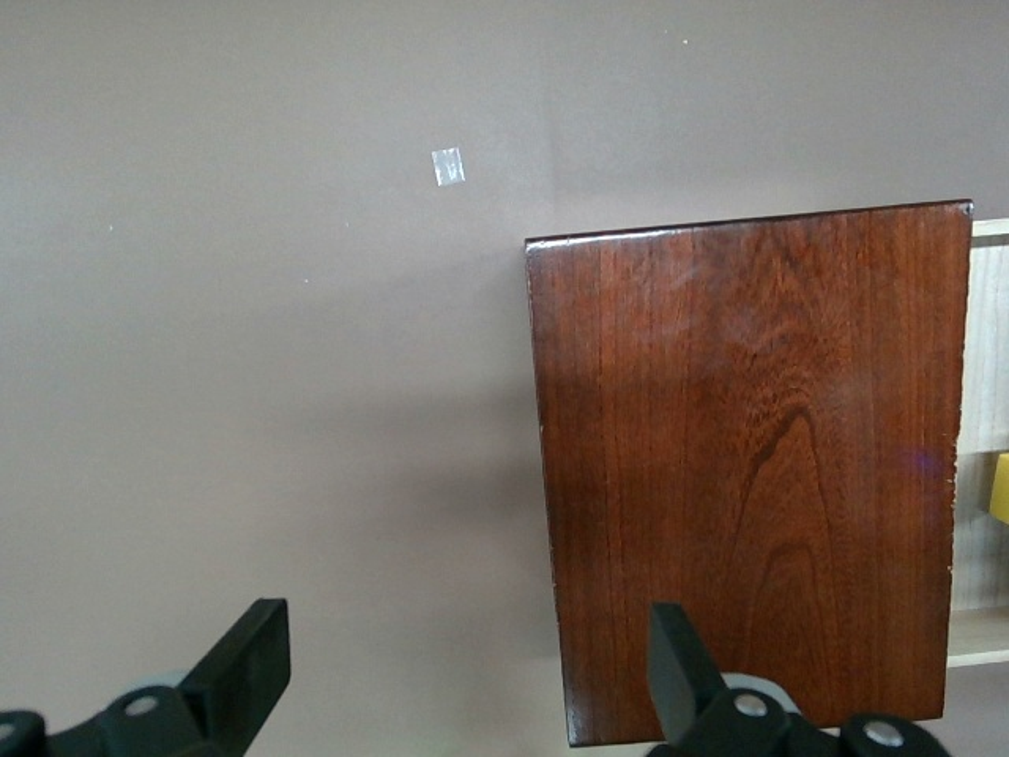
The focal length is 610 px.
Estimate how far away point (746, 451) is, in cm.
37.3
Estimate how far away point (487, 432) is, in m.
0.59
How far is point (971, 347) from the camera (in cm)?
45.4
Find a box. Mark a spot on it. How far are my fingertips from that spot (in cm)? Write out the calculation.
Where the fingertips would meet: at (471, 616), depth ~ 16.4 cm
Box: at (749, 473), depth ~ 37.6 cm
Forward = object depth - fingertip depth = 37.6 - 16.4 = 21.2 cm
Right of the fingertips ~ 15.9 cm
Down from the fingertips ~ -0.8 cm
Total distance = sqrt(forward**2 + right**2 + down**2) = sqrt(21.2**2 + 15.9**2 + (-0.8)**2) = 26.5 cm
